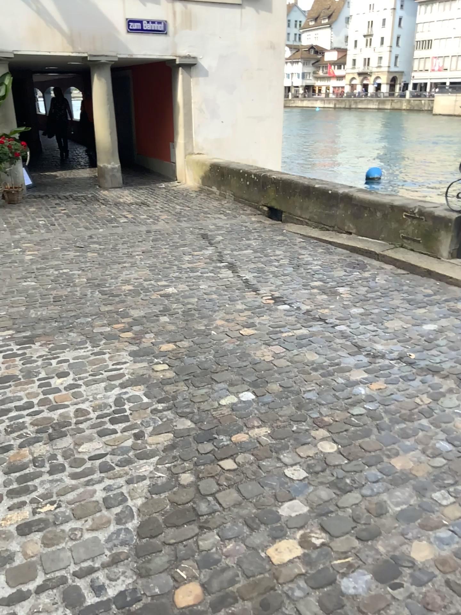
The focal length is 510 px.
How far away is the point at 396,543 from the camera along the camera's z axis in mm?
1846

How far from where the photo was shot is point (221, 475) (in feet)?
7.15

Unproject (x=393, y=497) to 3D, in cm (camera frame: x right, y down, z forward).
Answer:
(66, 79, 207)

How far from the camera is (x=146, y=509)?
1.99m

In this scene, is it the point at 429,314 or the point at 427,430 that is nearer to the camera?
the point at 427,430

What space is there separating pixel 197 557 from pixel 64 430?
0.98 m

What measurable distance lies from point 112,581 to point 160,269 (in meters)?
3.39

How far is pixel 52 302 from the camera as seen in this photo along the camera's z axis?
395 centimetres

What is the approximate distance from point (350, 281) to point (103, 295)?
2.20 metres

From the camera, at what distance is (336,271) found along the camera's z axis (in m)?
4.95

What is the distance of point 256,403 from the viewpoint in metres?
2.72

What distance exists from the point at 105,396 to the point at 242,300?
1.68m

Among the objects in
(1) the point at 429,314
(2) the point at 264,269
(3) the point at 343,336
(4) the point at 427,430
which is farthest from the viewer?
(2) the point at 264,269

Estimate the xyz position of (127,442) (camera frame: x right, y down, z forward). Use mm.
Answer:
(-477, 658, 2385)

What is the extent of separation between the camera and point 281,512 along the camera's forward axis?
198 cm

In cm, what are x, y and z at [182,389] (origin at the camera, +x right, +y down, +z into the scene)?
(-26, 49, 283)

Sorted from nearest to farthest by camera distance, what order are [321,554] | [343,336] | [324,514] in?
[321,554]
[324,514]
[343,336]

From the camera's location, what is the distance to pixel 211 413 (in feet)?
8.61

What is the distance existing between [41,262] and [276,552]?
154 inches

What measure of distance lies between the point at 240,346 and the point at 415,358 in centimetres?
112

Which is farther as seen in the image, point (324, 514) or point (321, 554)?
point (324, 514)

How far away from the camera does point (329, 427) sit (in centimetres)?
252
